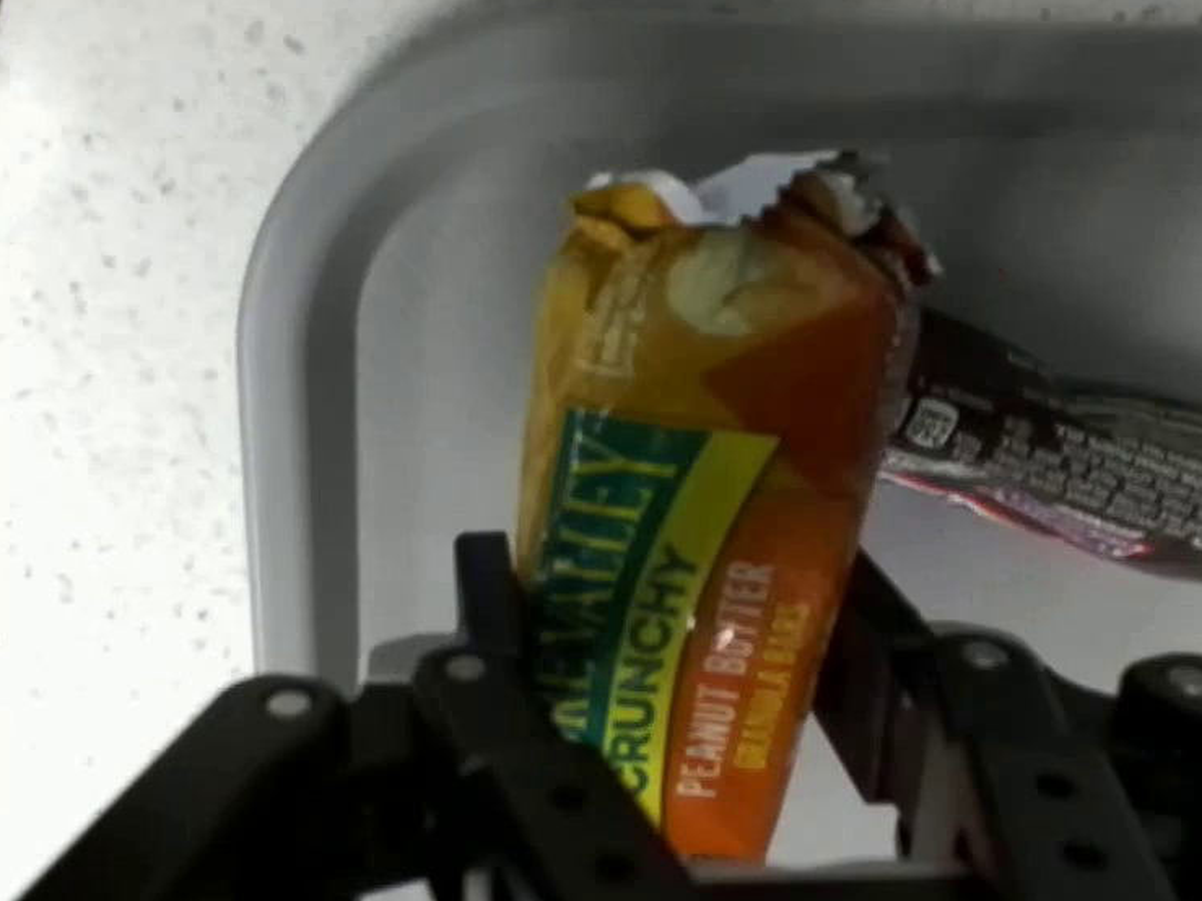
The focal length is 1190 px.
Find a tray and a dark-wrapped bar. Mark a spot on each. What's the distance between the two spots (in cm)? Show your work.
Tray: pixel (303, 394), depth ≈ 20.6 cm
Dark-wrapped bar: pixel (1103, 474), depth ≈ 20.0 cm
Difference in the image plane ≈ 13.6 cm
Depth difference = 20.6 − 20.0 = 0.6 cm
Straight-line distance = √(difference in the image plane² + depth difference²) = √(13.6² + 0.6²) = 13.6 cm
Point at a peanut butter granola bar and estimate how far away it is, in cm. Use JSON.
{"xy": [713, 522], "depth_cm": 13.9}
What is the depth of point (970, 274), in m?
0.22
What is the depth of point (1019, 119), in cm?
20.1
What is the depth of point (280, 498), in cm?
21.2
